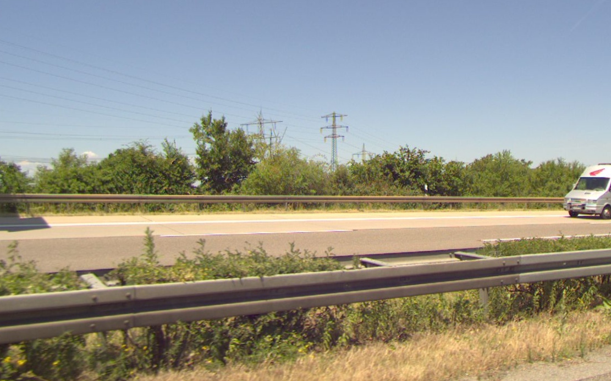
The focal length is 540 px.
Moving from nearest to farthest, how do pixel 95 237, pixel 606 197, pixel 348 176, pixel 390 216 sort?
pixel 95 237, pixel 390 216, pixel 606 197, pixel 348 176

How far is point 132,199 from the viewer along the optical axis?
24.2 meters

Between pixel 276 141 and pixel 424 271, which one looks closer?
pixel 424 271

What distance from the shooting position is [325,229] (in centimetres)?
1594

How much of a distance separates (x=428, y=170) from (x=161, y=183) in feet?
51.5

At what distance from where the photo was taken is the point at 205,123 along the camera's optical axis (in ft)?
92.3

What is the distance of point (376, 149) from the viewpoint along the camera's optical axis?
33.7 meters

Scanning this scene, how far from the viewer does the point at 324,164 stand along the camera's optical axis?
29.6m

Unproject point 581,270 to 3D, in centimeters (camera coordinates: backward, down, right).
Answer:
(-627, 92, 328)

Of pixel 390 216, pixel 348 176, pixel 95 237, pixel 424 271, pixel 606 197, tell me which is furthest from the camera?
pixel 348 176

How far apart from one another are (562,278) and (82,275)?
5.43 meters

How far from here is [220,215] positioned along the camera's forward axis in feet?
64.5

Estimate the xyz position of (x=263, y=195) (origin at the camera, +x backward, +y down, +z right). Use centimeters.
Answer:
(-2424, 22, -186)

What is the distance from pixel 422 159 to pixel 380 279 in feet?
92.9

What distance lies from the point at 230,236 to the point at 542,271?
8.79m

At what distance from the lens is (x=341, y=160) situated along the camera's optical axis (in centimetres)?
3018

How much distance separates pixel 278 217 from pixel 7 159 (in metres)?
12.4

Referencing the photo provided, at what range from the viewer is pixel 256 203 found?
26.9m

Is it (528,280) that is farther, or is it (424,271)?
(528,280)

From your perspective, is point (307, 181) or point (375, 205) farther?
point (307, 181)

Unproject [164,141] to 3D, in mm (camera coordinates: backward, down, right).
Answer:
(-25946, -2234, -6591)

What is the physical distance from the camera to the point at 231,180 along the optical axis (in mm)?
27361

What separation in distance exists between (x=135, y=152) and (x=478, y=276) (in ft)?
71.1
